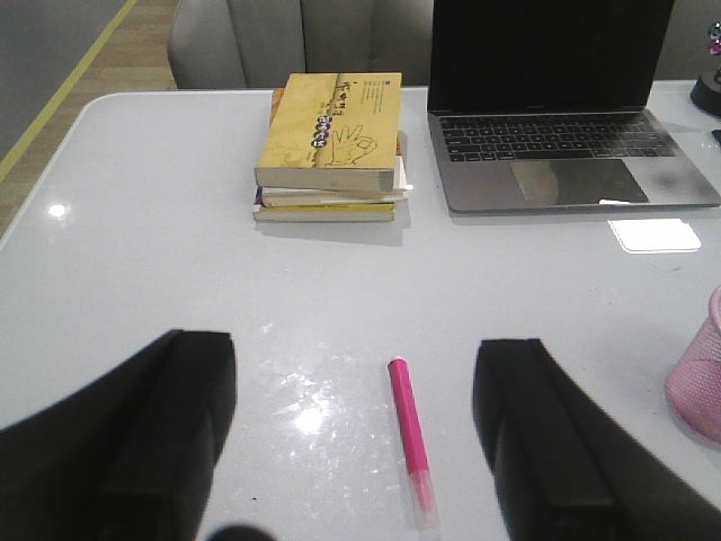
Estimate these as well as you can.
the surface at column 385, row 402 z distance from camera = 44.1 centimeters.
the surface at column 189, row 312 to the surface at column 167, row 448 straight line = 44.9 centimeters.
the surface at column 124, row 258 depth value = 56.0 centimeters.
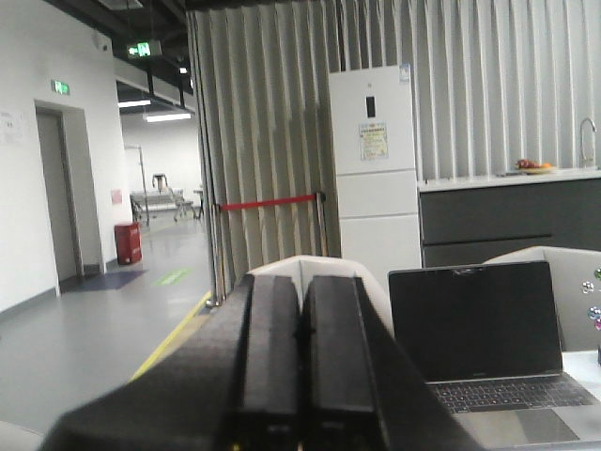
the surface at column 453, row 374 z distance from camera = 86.3 centimeters.
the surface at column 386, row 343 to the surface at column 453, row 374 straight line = 86.9 centimeters.
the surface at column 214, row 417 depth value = 6.6 centimeters.
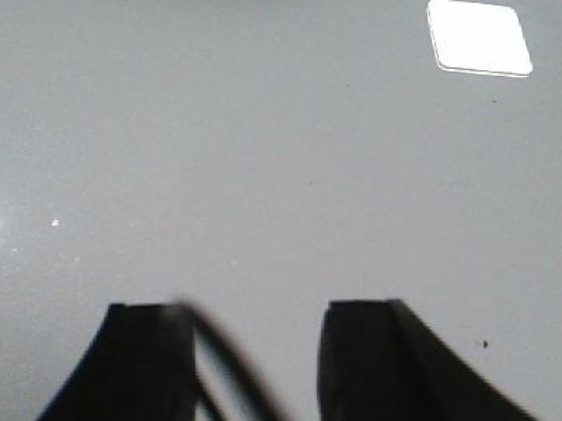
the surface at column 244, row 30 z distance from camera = 46.2 centimeters.
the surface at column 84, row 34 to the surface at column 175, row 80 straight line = 7.0 centimeters.
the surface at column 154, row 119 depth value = 40.7 centimeters.
